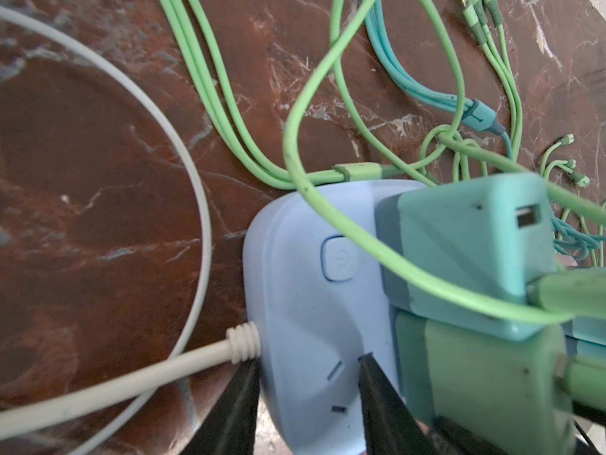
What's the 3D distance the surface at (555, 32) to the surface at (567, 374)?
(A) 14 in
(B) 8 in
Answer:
(A)
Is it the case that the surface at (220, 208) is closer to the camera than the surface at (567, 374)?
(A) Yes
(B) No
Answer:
(B)
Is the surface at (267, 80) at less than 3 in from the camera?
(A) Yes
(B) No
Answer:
(B)
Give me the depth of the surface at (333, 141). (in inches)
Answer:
5 in.
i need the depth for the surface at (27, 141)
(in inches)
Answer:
3 in.
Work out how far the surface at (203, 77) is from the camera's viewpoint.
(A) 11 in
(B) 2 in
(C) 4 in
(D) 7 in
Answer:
(C)
